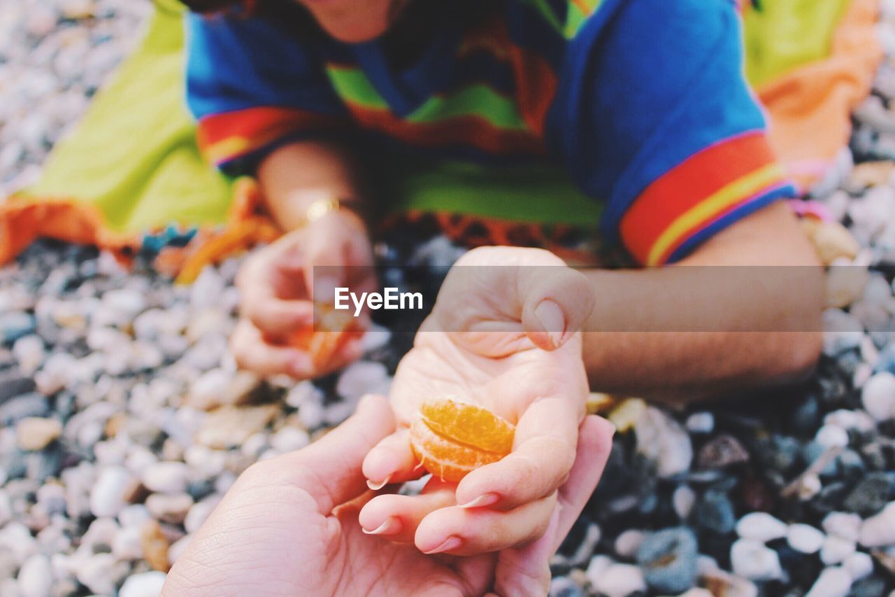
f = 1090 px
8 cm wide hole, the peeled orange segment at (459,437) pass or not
yes
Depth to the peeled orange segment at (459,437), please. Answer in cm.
43.1 cm
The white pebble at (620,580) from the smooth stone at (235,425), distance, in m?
0.244 m
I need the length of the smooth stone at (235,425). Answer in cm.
5.2 cm
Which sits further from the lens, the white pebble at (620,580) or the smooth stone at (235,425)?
the smooth stone
